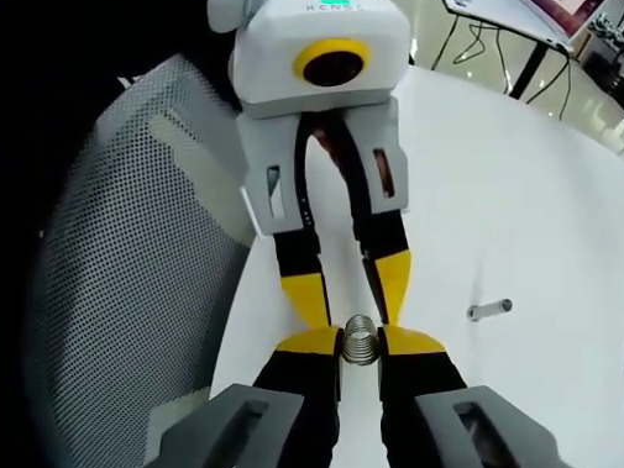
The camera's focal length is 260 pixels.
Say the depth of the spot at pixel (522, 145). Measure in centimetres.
28.9 cm

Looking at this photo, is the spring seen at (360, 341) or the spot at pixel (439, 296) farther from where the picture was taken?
the spot at pixel (439, 296)

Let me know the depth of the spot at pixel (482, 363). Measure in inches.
7.5 in

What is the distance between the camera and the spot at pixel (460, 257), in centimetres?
23.5 cm

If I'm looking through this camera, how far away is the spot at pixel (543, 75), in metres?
1.499 m

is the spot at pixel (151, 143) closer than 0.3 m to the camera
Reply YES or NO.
YES

